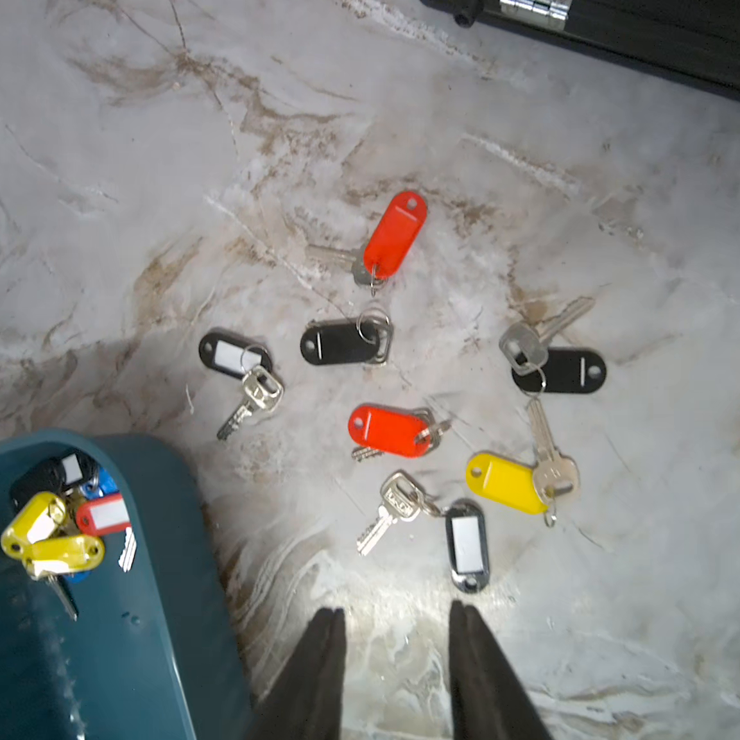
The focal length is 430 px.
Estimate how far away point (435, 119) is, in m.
0.242
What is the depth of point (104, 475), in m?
0.277
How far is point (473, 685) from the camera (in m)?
0.072
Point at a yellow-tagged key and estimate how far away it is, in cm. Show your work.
Position in the image: (499, 479)
Opposite edges: (466, 467), (536, 493)
Apparent span = sqrt((536 - 466)^2 + (493 - 467)^2) = 75 px
Real span: about 4.0 cm
Distance = focal length * real span / apparent span = 430 * 4.0 / 75 = 22.9 cm
